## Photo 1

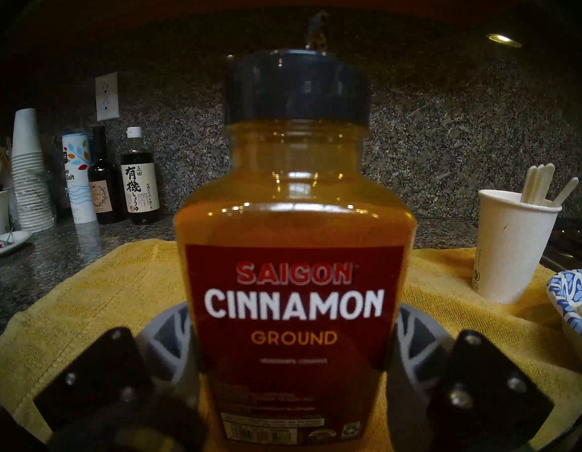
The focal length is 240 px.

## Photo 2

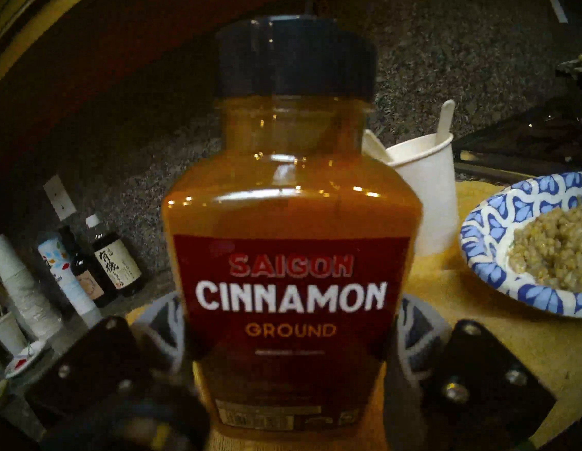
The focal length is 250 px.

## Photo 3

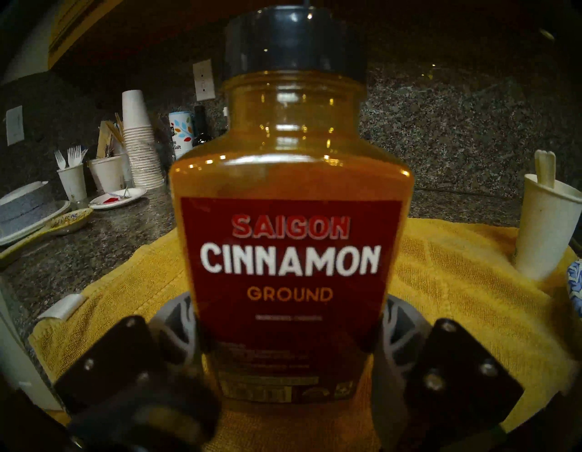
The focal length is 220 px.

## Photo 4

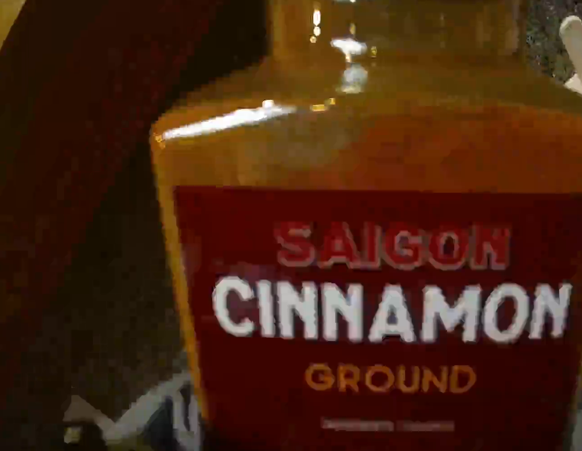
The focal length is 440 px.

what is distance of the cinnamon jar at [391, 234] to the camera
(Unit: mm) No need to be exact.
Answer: 63mm
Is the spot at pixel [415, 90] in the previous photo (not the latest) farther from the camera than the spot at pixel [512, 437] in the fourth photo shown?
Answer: Yes
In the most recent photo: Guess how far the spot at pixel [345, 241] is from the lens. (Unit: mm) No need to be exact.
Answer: 65mm
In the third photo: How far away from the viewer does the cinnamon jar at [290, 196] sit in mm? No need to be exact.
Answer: 61mm
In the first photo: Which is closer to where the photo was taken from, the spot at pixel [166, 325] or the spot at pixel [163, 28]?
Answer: The spot at pixel [166, 325]
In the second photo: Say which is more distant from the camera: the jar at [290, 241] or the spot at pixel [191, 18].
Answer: The spot at pixel [191, 18]
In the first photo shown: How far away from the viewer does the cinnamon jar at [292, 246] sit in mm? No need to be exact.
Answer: 67mm
